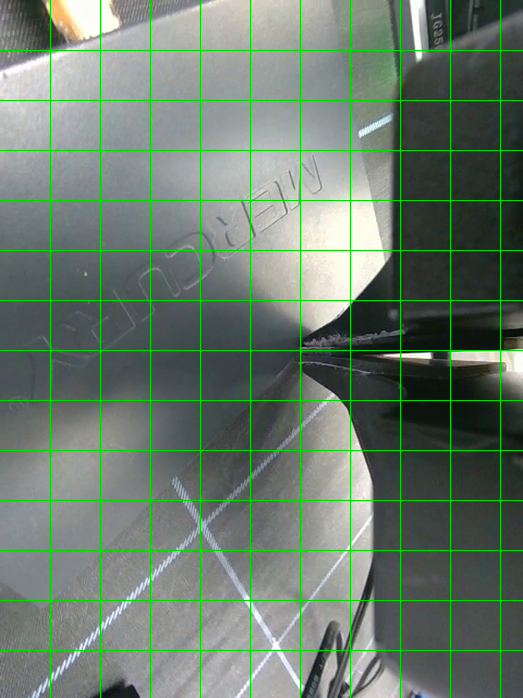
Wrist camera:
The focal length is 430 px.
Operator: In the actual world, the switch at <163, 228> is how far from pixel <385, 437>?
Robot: 8.3 centimetres
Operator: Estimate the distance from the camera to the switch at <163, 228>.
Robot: 10.2 centimetres
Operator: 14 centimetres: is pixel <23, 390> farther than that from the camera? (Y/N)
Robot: N
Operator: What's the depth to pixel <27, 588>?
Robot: 9.6 centimetres
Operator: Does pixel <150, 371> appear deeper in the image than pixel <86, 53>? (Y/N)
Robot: Y
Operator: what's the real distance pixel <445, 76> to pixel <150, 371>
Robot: 8.9 centimetres
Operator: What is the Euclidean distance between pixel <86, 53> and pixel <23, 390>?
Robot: 6.8 centimetres
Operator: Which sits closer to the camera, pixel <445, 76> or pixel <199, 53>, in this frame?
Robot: pixel <445, 76>
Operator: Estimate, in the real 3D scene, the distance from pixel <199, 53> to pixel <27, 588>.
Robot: 13.0 centimetres
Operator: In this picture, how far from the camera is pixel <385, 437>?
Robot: 3.5 centimetres
